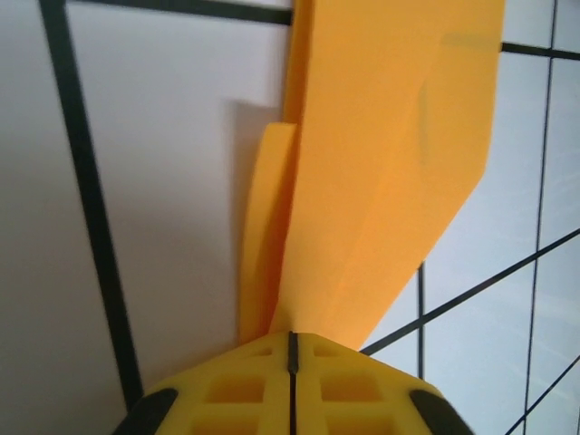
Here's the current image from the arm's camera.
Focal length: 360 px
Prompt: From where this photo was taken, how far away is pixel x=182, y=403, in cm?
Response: 6.1 cm

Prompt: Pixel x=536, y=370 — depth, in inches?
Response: 8.4 in

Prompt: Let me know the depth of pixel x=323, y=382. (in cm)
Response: 7.0 cm

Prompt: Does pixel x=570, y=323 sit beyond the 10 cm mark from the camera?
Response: Yes

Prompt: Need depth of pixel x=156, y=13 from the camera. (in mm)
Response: 69 mm

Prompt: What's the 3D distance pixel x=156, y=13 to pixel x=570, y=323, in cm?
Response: 29.3 cm

